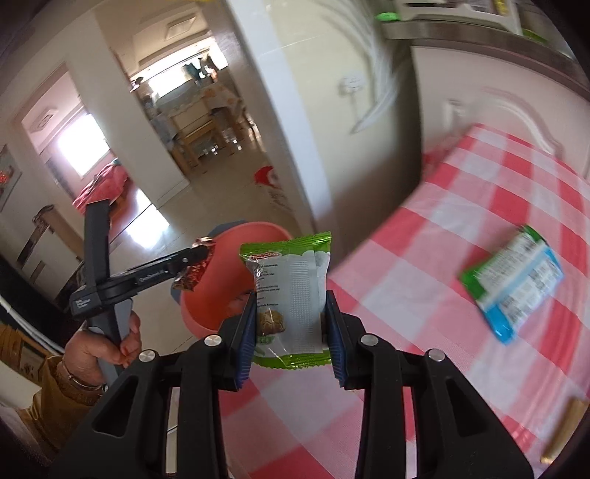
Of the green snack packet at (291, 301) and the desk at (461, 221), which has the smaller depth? Pretty sure it's the green snack packet.
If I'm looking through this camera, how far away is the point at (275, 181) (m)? 1.096m, roughly.
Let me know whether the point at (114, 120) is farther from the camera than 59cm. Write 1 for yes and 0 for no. 1
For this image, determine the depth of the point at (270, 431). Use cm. I'd estimate 12.7cm.
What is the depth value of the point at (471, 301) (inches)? About 5.3in.
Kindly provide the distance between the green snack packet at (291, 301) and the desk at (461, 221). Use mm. Roughly 194mm in a straight line.
